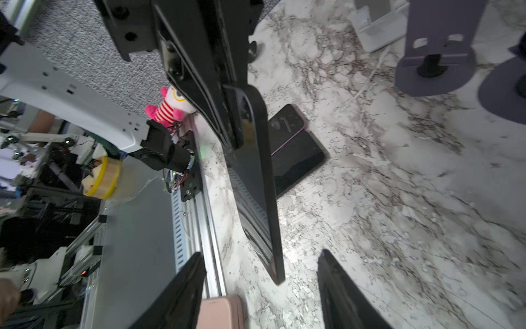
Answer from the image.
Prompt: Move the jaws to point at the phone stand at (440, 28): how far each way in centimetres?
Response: right by 20.3 / up by 11.5

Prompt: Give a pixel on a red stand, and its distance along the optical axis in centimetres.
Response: No red stand in view

